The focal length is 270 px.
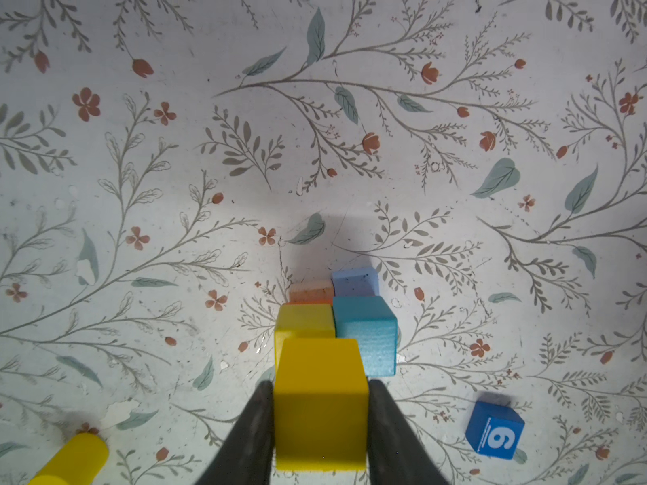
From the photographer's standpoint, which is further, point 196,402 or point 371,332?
point 196,402

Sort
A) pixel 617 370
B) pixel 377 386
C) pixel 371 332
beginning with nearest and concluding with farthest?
1. pixel 377 386
2. pixel 371 332
3. pixel 617 370

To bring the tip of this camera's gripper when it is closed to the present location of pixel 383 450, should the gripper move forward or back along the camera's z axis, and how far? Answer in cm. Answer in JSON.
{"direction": "back", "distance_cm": 2.5}

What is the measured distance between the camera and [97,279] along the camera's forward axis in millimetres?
181

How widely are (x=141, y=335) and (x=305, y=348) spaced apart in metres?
0.147

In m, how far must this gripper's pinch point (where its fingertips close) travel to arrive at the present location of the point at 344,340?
0.023

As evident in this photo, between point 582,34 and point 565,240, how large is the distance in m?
0.123

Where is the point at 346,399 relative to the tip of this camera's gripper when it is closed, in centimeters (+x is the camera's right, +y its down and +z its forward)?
(0.8, -0.4, -0.9)

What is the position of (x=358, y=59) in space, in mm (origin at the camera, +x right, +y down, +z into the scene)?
(21, -106, 167)

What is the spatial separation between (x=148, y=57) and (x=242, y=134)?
2.62 inches

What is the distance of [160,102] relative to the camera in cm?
16.5

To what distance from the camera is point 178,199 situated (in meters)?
0.175

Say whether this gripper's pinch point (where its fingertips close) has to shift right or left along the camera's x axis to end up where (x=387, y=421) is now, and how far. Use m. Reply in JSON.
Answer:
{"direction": "right", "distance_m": 0.018}

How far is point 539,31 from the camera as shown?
0.170 meters

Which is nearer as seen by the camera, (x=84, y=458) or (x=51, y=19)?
(x=51, y=19)

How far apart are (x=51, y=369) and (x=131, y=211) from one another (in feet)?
0.400

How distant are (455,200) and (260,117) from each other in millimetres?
137

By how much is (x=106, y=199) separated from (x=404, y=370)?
0.230 meters

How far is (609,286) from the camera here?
0.201 meters

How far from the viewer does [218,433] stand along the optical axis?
0.204 metres

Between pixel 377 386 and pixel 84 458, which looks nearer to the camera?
pixel 377 386

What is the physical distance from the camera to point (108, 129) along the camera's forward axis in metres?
0.166

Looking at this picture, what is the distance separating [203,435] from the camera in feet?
0.667

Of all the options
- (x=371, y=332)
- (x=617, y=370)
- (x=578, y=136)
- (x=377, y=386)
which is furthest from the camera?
(x=617, y=370)

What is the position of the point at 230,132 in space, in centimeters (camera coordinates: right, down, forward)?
(-5.9, -6.4, 17.0)

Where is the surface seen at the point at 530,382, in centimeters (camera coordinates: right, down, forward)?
(15.9, 10.1, 21.1)

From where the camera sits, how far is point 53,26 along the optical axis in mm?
156
